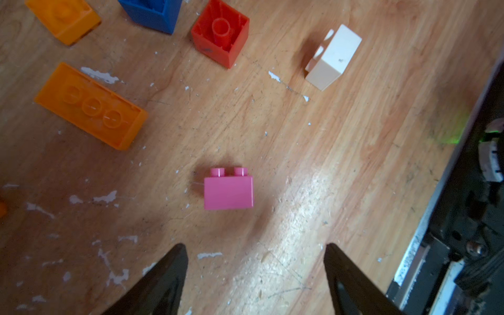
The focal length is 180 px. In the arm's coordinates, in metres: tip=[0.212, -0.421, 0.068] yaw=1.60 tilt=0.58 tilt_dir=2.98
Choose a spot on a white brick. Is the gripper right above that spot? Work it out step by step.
White brick: pixel (332, 57)
Spot straight below the gripper: (247, 224)
Error right in the image: about 0.060 m
Error up in the image: about 0.118 m
Image right, in the arm's axes = (cos(yaw), sin(yaw)) = (cos(1.60), sin(1.60)) = (-0.029, 1.000)
Image up, in the arm's axes = (-sin(yaw), cos(yaw)) = (-1.000, -0.029)
Move = error right * image right + error up * image up = 0.060 * (-0.029, 1.000) + 0.118 * (-1.000, -0.029) = (-0.120, 0.057) m
New position = tip + move = (0.212, -0.421) + (-0.120, 0.057) = (0.092, -0.364) m
Distance to move = sqrt((-0.120)^2 + 0.057^2) = 0.133 m
Lined up (within 0.02 m)? 0.133 >= 0.02, so no
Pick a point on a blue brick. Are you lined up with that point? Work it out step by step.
Blue brick: pixel (152, 12)
Spot straight below the gripper: (247, 224)
Error right in the image: about -0.069 m
Error up in the image: about 0.146 m
Image right, in the arm's axes = (cos(yaw), sin(yaw)) = (cos(1.60), sin(1.60)) = (-0.029, 1.000)
Image up, in the arm's axes = (-sin(yaw), cos(yaw)) = (-1.000, -0.029)
Move = error right * image right + error up * image up = -0.069 * (-0.029, 1.000) + 0.146 * (-1.000, -0.029) = (-0.144, -0.073) m
New position = tip + move = (0.212, -0.421) + (-0.144, -0.073) = (0.068, -0.494) m
Distance to move = sqrt((-0.144)^2 + (-0.073)^2) = 0.161 m
Lined up (within 0.02 m)? 0.161 >= 0.02, so no
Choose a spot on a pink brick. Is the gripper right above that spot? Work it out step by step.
Pink brick: pixel (229, 192)
Spot straight below the gripper: (247, 224)
Error right in the image: about -0.014 m
Error up in the image: about 0.028 m
Image right, in the arm's axes = (cos(yaw), sin(yaw)) = (cos(1.60), sin(1.60)) = (-0.029, 1.000)
Image up, in the arm's axes = (-sin(yaw), cos(yaw)) = (-1.000, -0.029)
Move = error right * image right + error up * image up = -0.014 * (-0.029, 1.000) + 0.028 * (-1.000, -0.029) = (-0.028, -0.015) m
New position = tip + move = (0.212, -0.421) + (-0.028, -0.015) = (0.184, -0.436) m
Distance to move = sqrt((-0.028)^2 + (-0.015)^2) = 0.032 m
Lined up (within 0.02 m)? 0.032 >= 0.02, so no
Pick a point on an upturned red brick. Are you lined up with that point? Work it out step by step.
Upturned red brick: pixel (221, 33)
Spot straight below the gripper: (247, 224)
Error right in the image: about -0.022 m
Error up in the image: about 0.143 m
Image right, in the arm's axes = (cos(yaw), sin(yaw)) = (cos(1.60), sin(1.60)) = (-0.029, 1.000)
Image up, in the arm's axes = (-sin(yaw), cos(yaw)) = (-1.000, -0.029)
Move = error right * image right + error up * image up = -0.022 * (-0.029, 1.000) + 0.143 * (-1.000, -0.029) = (-0.142, -0.026) m
New position = tip + move = (0.212, -0.421) + (-0.142, -0.026) = (0.070, -0.447) m
Distance to move = sqrt((-0.142)^2 + (-0.026)^2) = 0.144 m
Lined up (within 0.02 m)? 0.144 >= 0.02, so no
